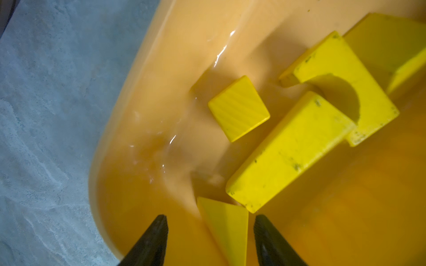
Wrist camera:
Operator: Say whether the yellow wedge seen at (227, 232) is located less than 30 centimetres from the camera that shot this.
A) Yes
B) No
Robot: A) Yes
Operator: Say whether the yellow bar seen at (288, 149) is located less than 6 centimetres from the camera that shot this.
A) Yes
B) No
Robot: B) No
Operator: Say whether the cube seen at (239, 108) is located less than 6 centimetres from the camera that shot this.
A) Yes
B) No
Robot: B) No
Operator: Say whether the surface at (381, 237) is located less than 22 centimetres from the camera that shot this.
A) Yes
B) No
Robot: A) Yes
